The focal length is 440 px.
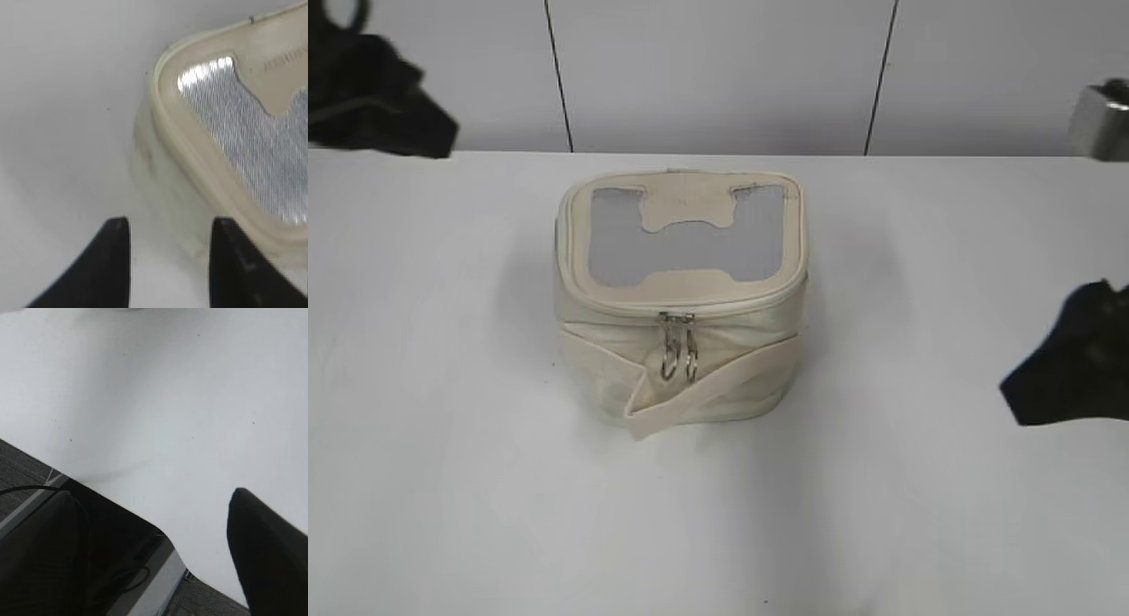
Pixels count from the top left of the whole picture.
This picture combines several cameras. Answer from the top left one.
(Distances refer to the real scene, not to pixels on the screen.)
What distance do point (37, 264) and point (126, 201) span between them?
81mm

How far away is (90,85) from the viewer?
38.3cm

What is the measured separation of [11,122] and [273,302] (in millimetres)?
323

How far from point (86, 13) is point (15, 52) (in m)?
0.074

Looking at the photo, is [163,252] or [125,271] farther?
[163,252]

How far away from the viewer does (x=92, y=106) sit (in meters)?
0.378

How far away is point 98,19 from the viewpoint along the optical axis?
402 mm

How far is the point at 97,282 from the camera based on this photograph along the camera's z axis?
0.085m

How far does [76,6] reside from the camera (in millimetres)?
403

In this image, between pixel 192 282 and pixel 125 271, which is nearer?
pixel 125 271

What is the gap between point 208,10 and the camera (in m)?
0.419

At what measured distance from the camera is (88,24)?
400 mm

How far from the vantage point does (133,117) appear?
37.9 centimetres

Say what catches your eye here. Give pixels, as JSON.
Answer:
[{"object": "bag", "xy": [297, 106]}]

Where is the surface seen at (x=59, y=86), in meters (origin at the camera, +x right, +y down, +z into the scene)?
(-0.081, -0.058, 0.379)

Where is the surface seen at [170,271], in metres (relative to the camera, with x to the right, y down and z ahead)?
(0.013, 0.090, 0.346)

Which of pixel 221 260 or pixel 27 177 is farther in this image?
pixel 27 177

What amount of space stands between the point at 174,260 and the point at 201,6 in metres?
0.237
